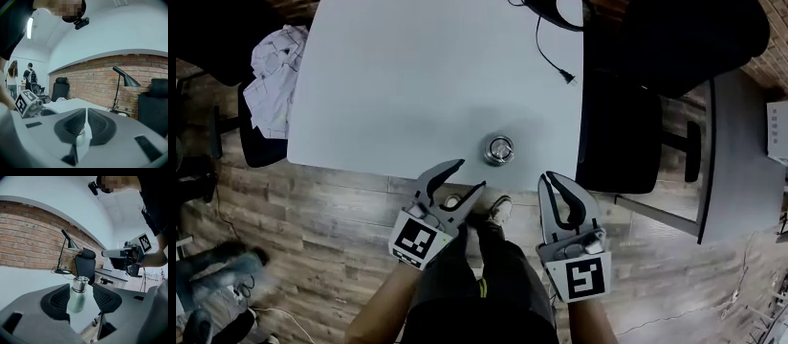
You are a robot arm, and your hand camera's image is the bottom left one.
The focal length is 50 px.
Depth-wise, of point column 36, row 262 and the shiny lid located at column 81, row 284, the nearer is the shiny lid located at column 81, row 284.
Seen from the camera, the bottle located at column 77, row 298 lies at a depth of 5.1 inches.
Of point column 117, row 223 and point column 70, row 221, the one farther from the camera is point column 117, row 223.
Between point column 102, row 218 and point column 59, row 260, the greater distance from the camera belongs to point column 102, row 218.
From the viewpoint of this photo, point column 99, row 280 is 65.1 inches away.
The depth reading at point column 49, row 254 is 20.1 inches.
